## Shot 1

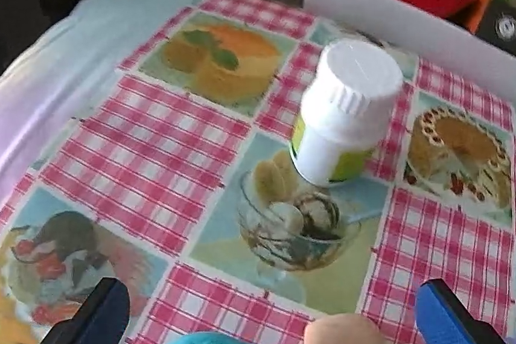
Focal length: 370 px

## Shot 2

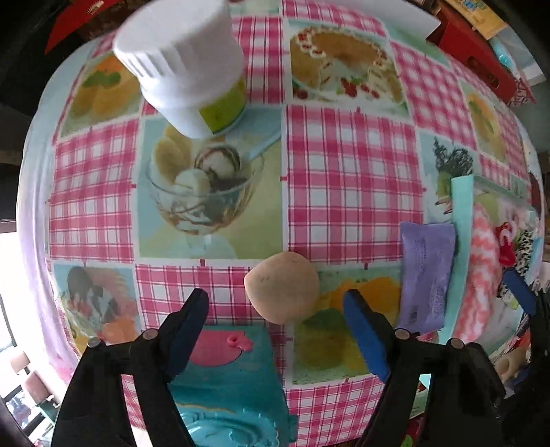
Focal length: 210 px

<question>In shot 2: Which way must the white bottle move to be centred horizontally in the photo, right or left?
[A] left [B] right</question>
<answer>B</answer>
